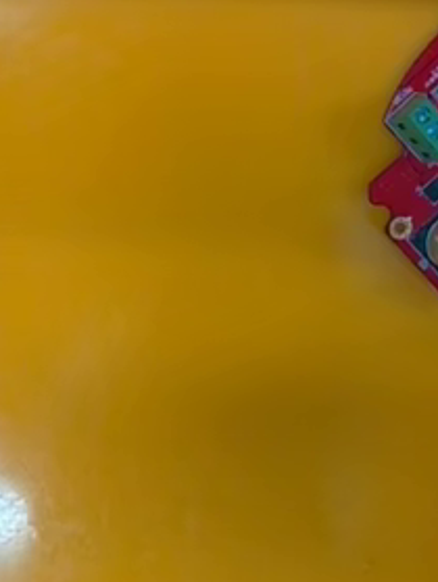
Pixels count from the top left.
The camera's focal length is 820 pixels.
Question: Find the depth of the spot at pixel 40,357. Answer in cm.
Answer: About 23.7 cm.

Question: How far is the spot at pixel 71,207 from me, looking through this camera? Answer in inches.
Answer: Depth: 8.8 in.

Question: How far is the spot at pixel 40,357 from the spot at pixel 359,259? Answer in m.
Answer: roughly 0.096 m

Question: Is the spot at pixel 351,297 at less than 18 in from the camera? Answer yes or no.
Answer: yes

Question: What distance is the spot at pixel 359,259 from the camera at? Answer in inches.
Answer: Close to 9.5 in.

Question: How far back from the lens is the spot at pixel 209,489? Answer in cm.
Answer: The spot at pixel 209,489 sits about 26.3 cm away.

